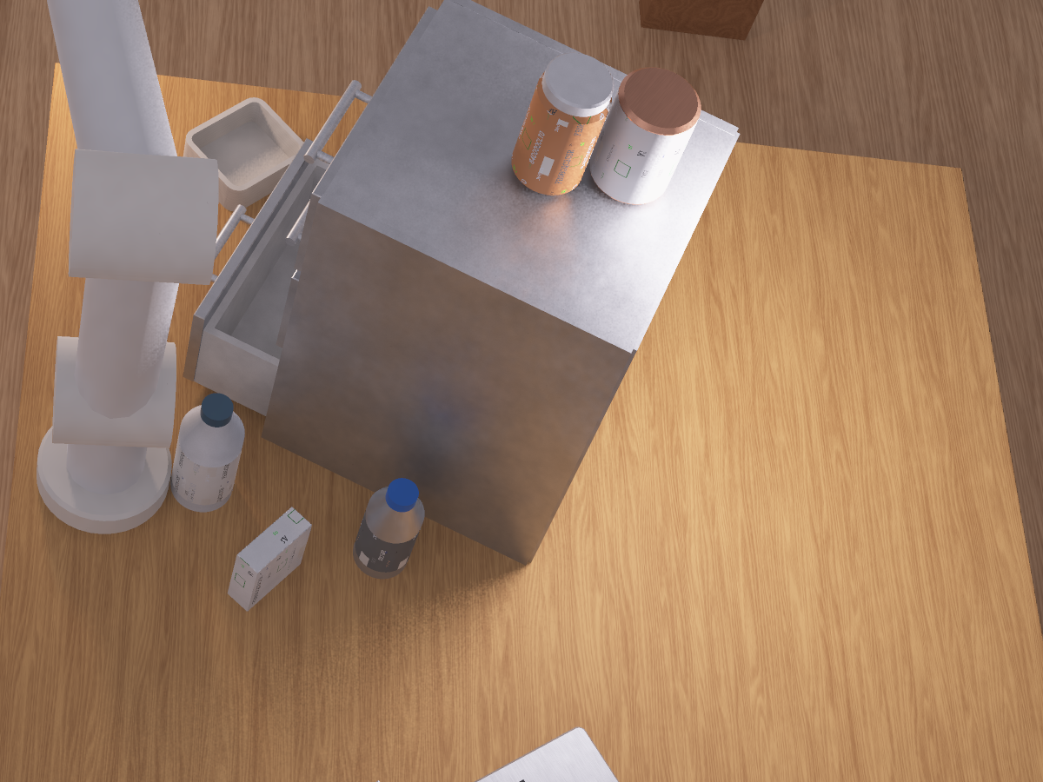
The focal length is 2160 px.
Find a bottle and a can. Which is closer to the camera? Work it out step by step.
Bottle: at (207, 454), depth ≈ 205.0 cm
Can: at (644, 135), depth ≈ 185.3 cm
Depths: 185.3 < 205.0
Closer to the camera: can
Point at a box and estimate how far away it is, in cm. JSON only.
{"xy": [269, 559], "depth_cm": 203.6}
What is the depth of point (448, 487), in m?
2.134
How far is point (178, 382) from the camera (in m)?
2.212
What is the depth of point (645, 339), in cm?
237.0
